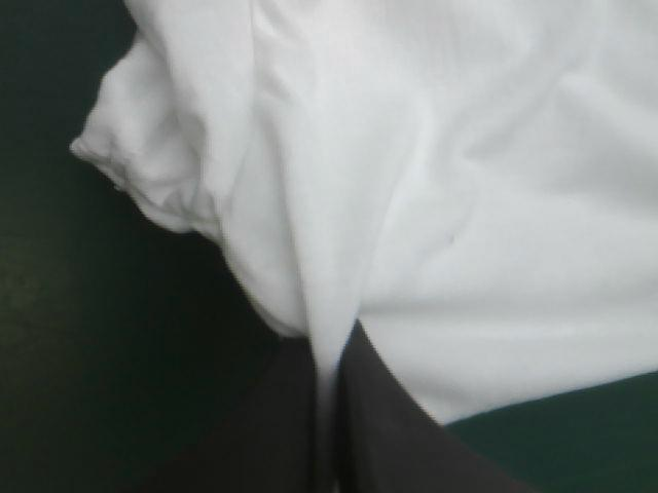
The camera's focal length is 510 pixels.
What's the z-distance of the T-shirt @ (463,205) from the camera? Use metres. around 0.17m
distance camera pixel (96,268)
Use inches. around 7in
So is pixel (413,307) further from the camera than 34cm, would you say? no
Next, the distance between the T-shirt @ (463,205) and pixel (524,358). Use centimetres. around 6cm
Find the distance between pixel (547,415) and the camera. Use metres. around 0.20m
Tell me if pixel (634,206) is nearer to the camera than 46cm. yes
